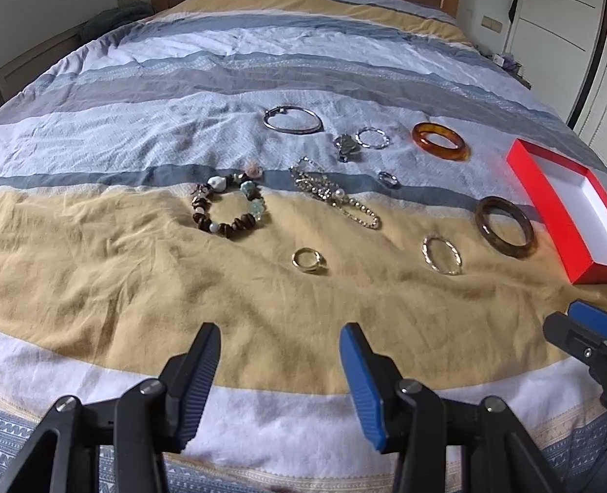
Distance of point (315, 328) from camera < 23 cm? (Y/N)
Y
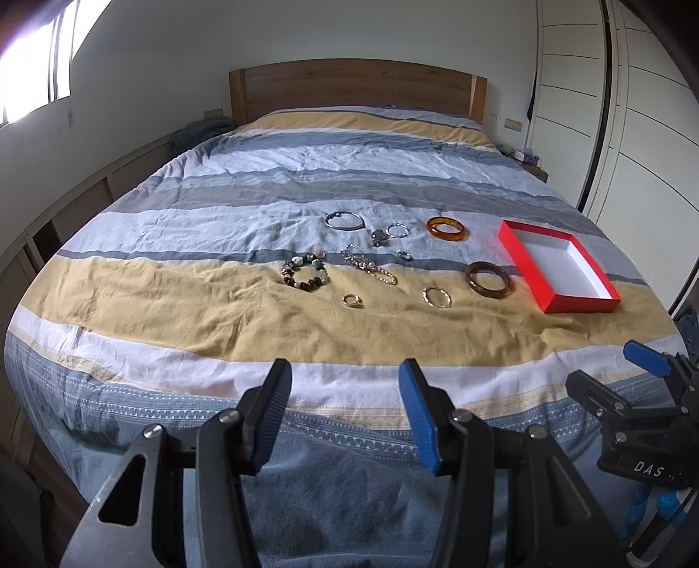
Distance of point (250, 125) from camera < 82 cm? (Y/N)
N
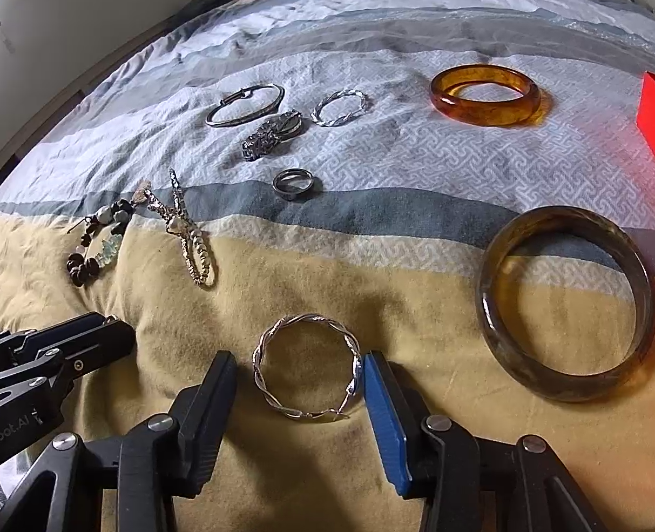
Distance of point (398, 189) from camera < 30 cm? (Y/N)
Y
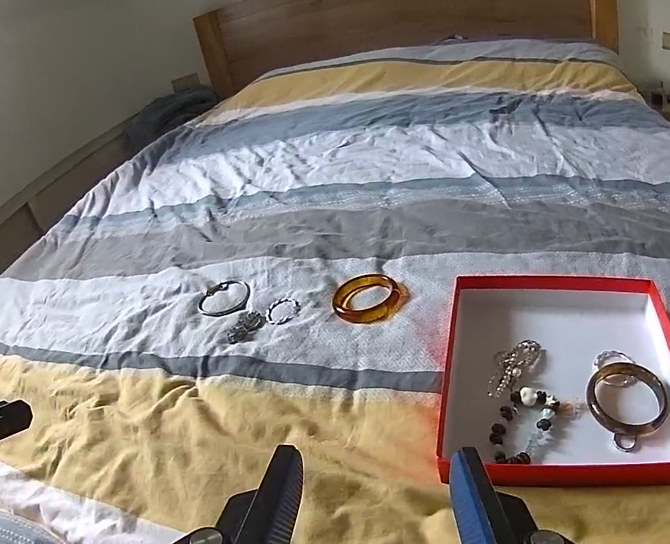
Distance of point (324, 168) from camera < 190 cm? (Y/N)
Y
